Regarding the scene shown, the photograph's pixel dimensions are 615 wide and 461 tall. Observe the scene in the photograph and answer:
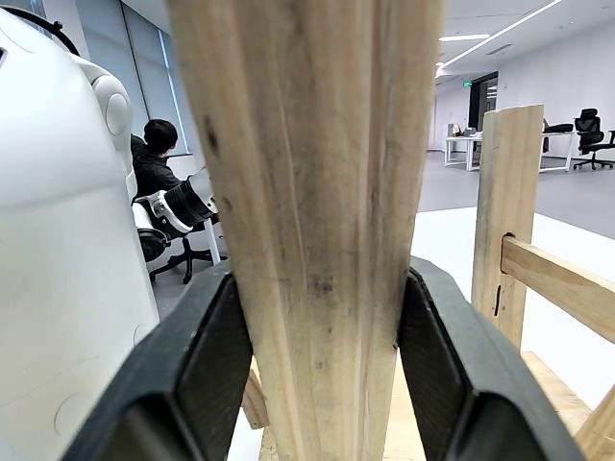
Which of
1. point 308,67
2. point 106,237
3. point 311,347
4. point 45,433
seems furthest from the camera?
point 106,237

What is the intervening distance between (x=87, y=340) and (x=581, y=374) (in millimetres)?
401

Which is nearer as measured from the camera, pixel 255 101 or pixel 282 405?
pixel 255 101

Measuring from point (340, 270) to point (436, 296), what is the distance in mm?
23

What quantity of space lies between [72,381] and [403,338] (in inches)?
7.18

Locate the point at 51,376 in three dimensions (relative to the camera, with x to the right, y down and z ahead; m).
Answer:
(-0.137, 0.068, 0.148)

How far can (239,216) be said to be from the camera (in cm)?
6.4

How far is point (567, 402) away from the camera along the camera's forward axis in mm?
237

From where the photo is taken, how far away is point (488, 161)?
21.1cm

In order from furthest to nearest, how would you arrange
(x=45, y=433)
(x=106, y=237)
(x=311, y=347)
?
(x=106, y=237)
(x=45, y=433)
(x=311, y=347)

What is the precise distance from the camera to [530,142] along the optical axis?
19.7cm

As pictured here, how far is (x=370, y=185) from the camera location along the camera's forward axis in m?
0.061

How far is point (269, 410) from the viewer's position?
0.103 metres

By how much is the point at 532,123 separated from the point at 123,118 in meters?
0.326

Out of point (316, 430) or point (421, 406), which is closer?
point (421, 406)

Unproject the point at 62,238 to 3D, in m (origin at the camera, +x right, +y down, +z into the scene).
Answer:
(-0.140, -0.003, 0.160)

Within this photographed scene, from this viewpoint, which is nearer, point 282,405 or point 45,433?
point 282,405

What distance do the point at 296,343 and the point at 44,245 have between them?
0.500 ft

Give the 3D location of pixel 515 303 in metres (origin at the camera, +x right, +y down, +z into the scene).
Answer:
(0.153, 0.046, 0.228)

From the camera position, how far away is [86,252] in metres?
0.176

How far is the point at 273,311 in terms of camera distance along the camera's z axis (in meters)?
0.077

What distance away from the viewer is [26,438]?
0.438 feet

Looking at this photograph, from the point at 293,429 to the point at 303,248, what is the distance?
0.248 ft
